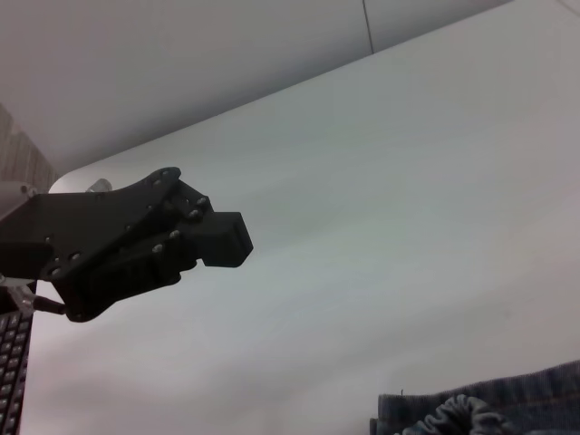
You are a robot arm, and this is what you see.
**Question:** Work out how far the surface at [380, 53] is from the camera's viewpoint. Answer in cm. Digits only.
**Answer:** 60.7

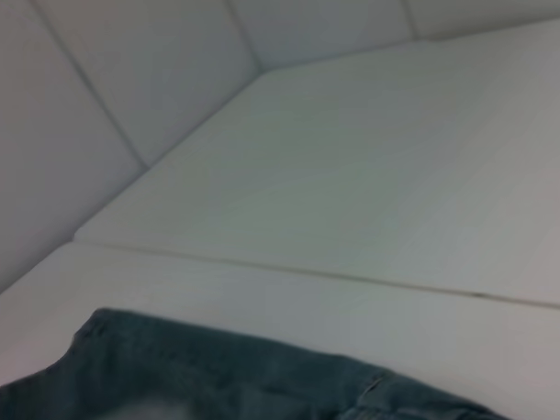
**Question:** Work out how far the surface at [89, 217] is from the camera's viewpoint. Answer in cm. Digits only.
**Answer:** 95.7

